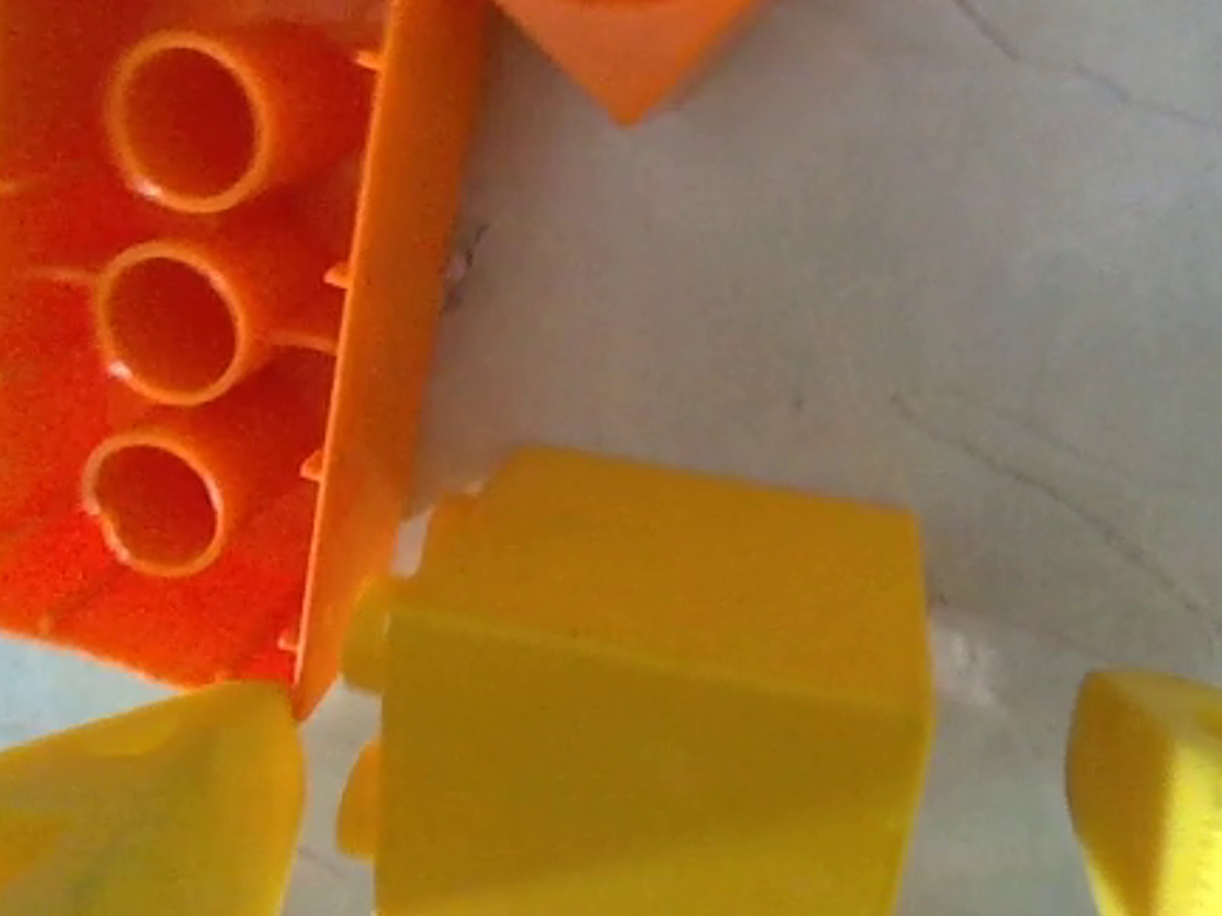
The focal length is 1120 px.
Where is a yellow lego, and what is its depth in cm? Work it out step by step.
Position in the image: (640, 778)
Opposite edges: (387, 694), (923, 776)
Apparent size = √((923 - 387)² + (776 - 694)²) = 542 px
Actual size ≈ 3.8 cm
Depth = focal length × actual size / apparent size = 1120 × 3.8 / 542 = 7.9 cm
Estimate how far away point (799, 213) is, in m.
0.097
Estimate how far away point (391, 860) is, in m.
0.084
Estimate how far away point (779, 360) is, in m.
0.101
